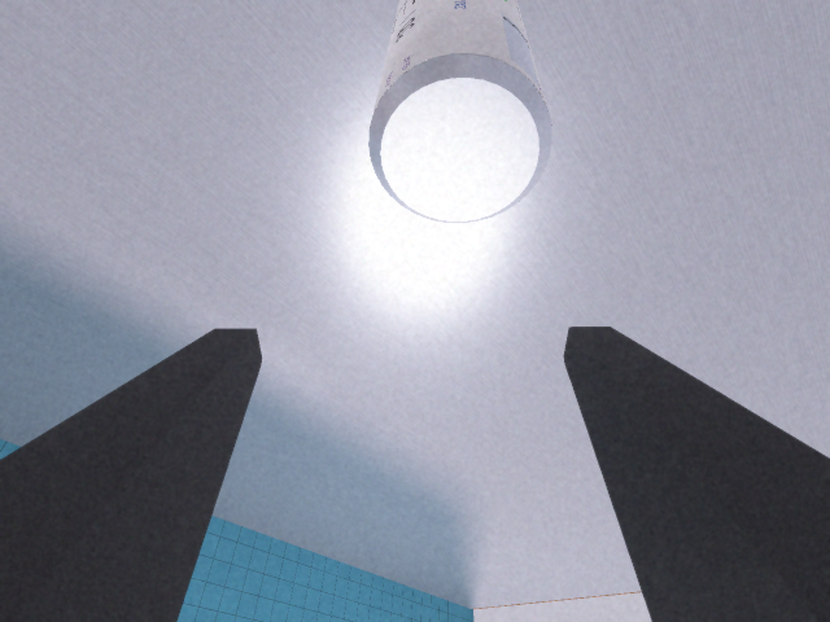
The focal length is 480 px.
Which way must you shift to be aligned with the can: left or right?
Answer:
right
Does pointing the jaws straight at the surface at x=684, y=0 require an upward or a downward shift in the gripper camera image?
Answer:
up
how far forward must the claw go to be level with the can
Use centimetres. Leave out the unit.
Answer:
5.9
How far should the hand move laterally to line up with the surface at x=684, y=0? Use centimetres.
Answer:
right: 12.5
What's the fingertip-to-target distance if the target is the surface at x=518, y=297? Use centimetres. Leave out the unit.
Answer:
28.8
